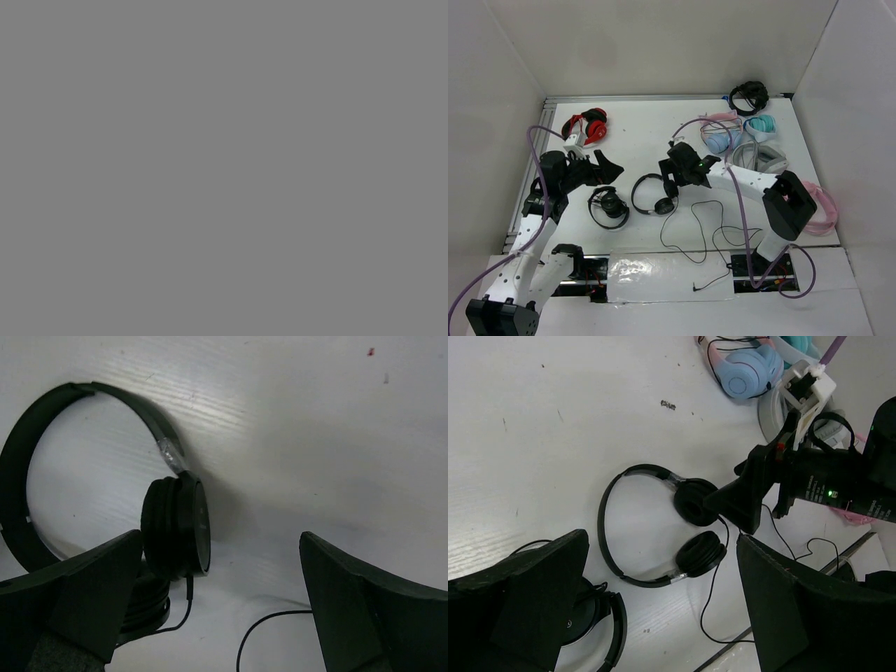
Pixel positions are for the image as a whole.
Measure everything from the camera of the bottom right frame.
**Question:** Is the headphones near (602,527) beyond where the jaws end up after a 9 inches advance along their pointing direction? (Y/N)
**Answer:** N

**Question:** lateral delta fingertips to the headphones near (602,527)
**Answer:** left 8.0 centimeters

